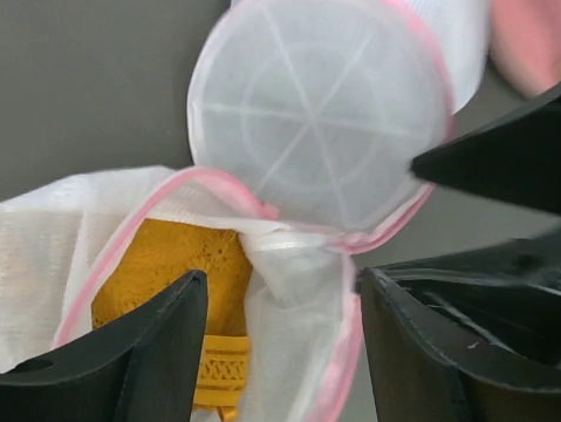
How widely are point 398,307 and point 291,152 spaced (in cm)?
19.4

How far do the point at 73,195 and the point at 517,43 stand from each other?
0.346 metres

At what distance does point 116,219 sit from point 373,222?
0.150 meters

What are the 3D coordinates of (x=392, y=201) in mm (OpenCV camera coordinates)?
(67, -6, 273)

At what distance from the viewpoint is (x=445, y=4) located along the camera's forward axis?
0.871 ft

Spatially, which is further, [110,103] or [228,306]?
[110,103]

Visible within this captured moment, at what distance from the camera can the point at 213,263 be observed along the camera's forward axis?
229 millimetres

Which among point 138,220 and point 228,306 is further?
point 228,306

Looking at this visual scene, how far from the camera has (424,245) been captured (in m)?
0.340

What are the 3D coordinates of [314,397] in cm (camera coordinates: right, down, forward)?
(1.6, 8.6, 20.8)

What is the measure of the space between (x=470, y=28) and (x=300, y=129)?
123 mm

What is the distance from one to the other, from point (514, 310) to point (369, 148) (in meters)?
0.144

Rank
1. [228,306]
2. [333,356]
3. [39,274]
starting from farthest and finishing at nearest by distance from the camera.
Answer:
[228,306]
[333,356]
[39,274]

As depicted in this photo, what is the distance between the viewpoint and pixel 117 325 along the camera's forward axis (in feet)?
0.315

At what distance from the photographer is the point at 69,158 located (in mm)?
271

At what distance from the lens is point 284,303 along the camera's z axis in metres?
0.233

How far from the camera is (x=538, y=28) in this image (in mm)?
365

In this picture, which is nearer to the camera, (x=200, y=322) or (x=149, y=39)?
(x=200, y=322)

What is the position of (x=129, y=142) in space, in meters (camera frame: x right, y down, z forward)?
(-0.094, -0.042, 0.283)

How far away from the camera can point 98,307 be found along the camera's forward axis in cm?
20.1

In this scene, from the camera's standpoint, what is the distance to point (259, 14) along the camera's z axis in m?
0.277

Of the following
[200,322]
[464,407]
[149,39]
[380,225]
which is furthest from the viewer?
[149,39]

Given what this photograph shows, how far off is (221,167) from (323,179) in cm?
6.5
